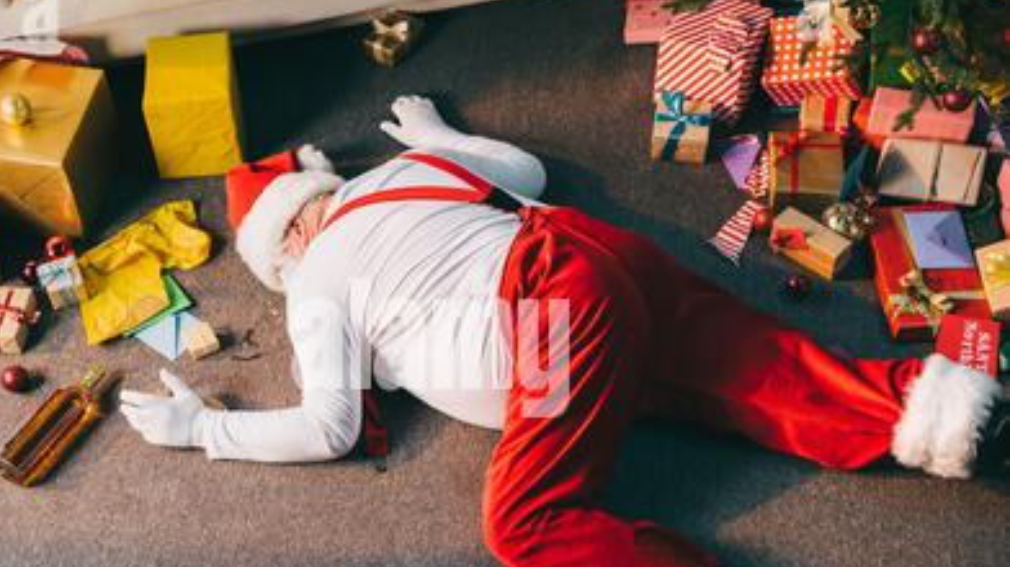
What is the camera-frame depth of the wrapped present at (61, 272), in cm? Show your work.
Opposite edges: (50, 237), (76, 304)
Physical size across the line of sight ≈ 15.3 cm
Apparent size = sqrt((76 - 50)^2 + (304 - 237)^2) = 72 px
Focal length ≈ 1100 px
Distance from the camera = focal length * physical size / apparent size = 1100 * 15.3 / 72 = 233.8 cm
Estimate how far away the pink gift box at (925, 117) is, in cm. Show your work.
Opposite edges: (868, 111), (972, 130)
Physical size across the line of sight ≈ 22.0 cm
Apparent size = sqrt((972 - 868)^2 + (130 - 111)^2) = 106 px
Distance from the camera = focal length * physical size / apparent size = 1100 * 22.0 / 106 = 228.3 cm
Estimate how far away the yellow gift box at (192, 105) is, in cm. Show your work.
Opposite edges: (192, 33), (192, 178)
Physical size across the line of sight ≈ 32.4 cm
Apparent size = 178 - 33 = 145 px
Distance from the camera = focal length * physical size / apparent size = 1100 * 32.4 / 145 = 245.8 cm
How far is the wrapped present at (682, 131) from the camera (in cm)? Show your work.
Opposite edges: (680, 93), (680, 162)
Physical size across the line of sight ≈ 15.3 cm
Apparent size = 162 - 93 = 69 px
Distance from the camera = focal length * physical size / apparent size = 1100 * 15.3 / 69 = 243.9 cm
